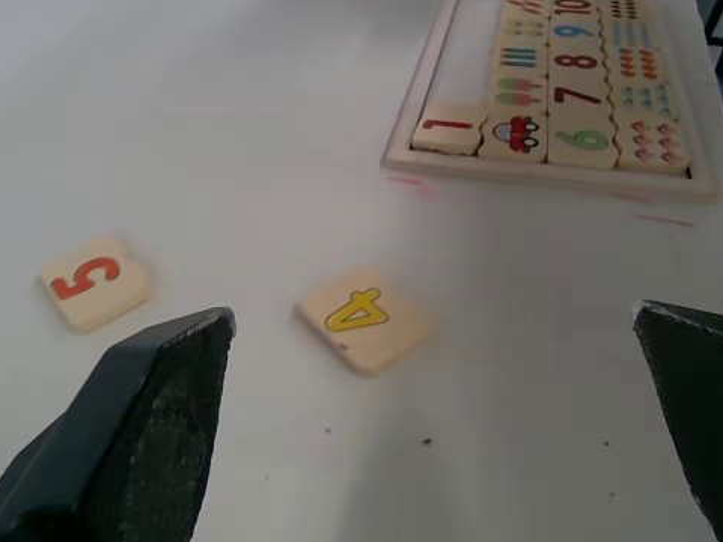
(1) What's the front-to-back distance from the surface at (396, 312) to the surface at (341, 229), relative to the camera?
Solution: 34 millimetres.
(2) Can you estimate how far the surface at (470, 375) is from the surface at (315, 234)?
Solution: 83 millimetres.
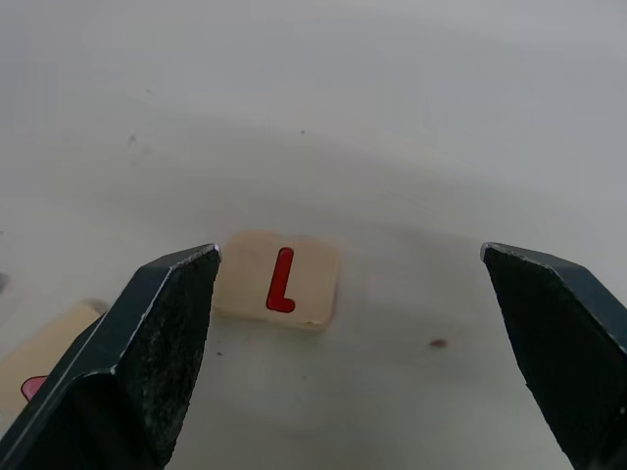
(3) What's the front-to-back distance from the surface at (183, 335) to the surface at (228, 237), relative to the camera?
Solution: 47 millimetres.
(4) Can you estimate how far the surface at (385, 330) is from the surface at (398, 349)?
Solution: 6 millimetres.
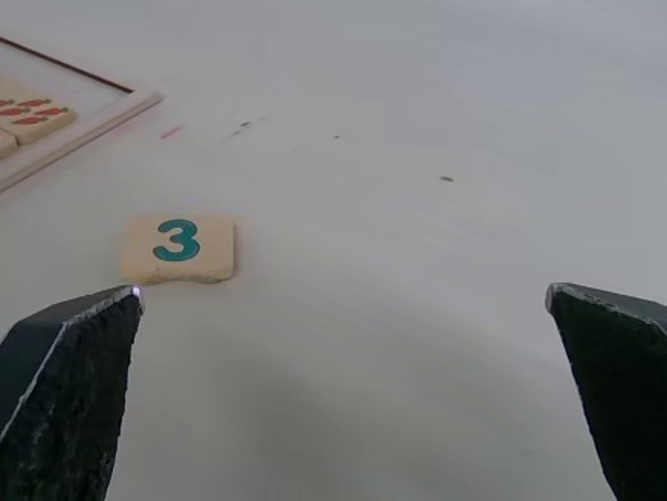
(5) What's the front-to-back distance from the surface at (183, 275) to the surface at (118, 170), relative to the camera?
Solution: 40 millimetres.
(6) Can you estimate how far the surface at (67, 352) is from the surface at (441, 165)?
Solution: 189 millimetres.
